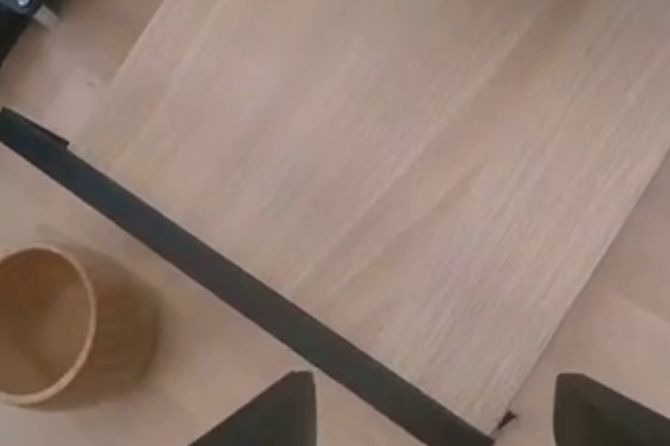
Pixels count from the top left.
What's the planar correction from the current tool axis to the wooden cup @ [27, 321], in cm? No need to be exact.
The gripper should go 23 cm left and 10 cm down.
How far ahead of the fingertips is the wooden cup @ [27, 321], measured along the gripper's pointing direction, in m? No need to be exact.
Around 0.26 m forward.
